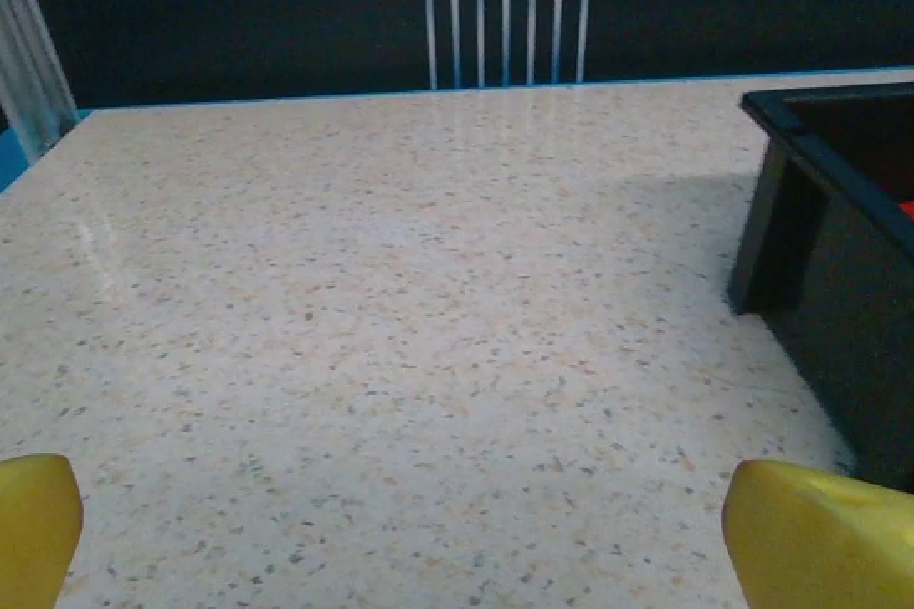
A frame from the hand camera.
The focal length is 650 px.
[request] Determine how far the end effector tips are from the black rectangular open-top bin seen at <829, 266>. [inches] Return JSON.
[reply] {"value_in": 7.1}
